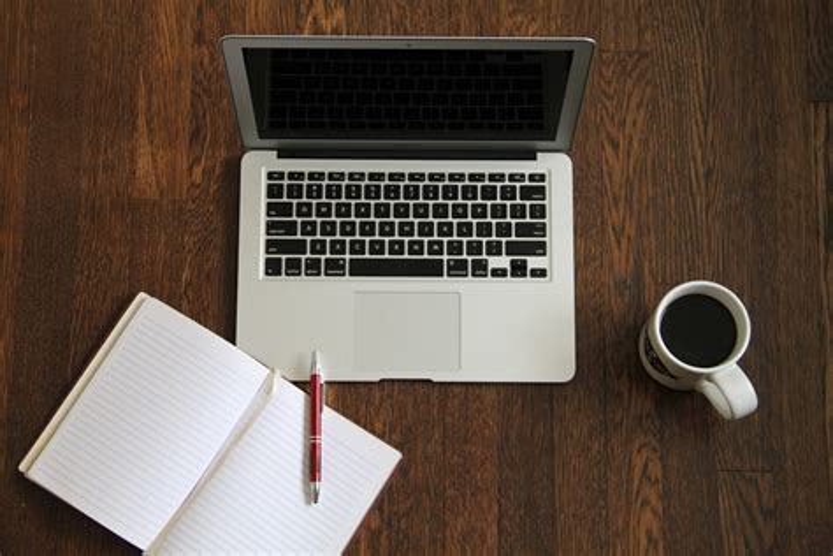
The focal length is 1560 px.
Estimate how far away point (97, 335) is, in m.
1.491
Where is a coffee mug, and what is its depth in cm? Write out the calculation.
Pixel: (700, 345)
Edge pixels: (672, 289), (740, 417)
Size in pixels = √((740 - 672)² + (417 - 289)²) = 145 px
Physical size ≈ 13.2 cm
Depth = focal length × physical size / size in pixels = 1560 × 13.2 / 145 = 142.0 cm
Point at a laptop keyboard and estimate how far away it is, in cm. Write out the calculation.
Pixel: (405, 224)
Edge pixels: (264, 224), (545, 227)
Size in pixels = √((545 - 264)² + (227 - 224)²) = 281 px
Physical size ≈ 26.8 cm
Depth = focal length × physical size / size in pixels = 1560 × 26.8 / 281 = 148.8 cm
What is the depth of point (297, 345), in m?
1.472
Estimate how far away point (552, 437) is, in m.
1.473
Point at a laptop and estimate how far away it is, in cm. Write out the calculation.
Pixel: (408, 206)
Edge pixels: (296, 37), (524, 379)
Size in pixels = √((524 - 296)² + (379 - 37)²) = 411 px
Physical size ≈ 38.9 cm
Depth = focal length × physical size / size in pixels = 1560 × 38.9 / 411 = 147.6 cm
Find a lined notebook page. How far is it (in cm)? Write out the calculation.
Pixel: (148, 423)
Edge pixels: (83, 511), (213, 335)
Size in pixels = √((213 - 83)² + (511 - 335)²) = 219 px
Physical size ≈ 20.4 cm
Depth = focal length × physical size / size in pixels = 1560 × 20.4 / 219 = 145.3 cm
